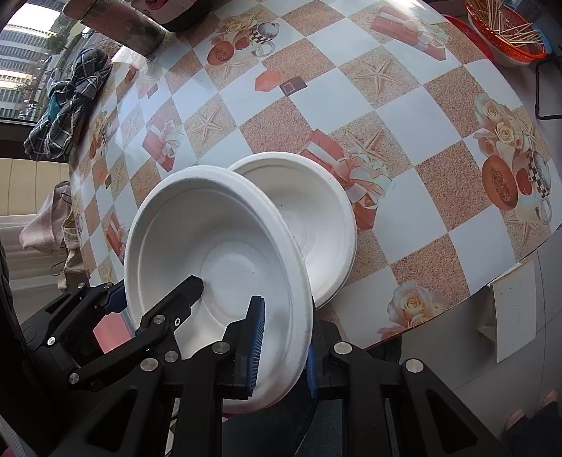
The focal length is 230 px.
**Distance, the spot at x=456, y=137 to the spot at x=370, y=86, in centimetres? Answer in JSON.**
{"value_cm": 10.4}

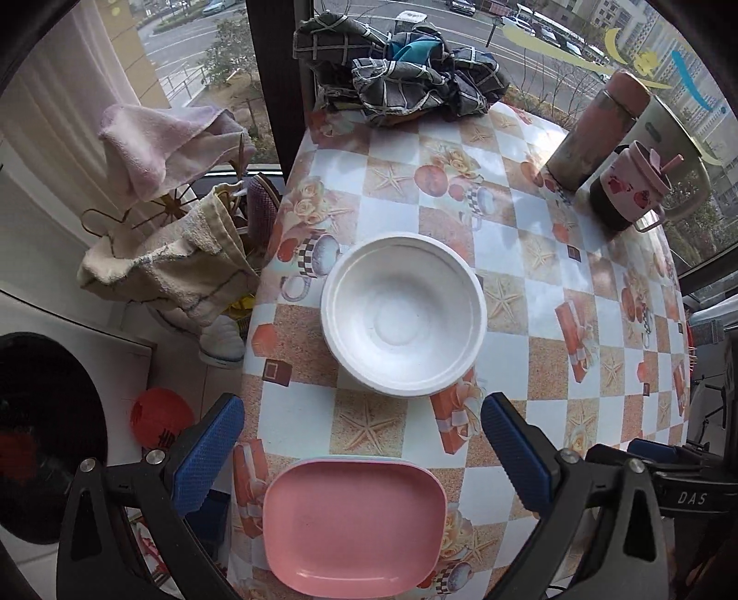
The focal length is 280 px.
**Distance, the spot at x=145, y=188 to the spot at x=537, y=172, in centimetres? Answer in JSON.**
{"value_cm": 56.5}

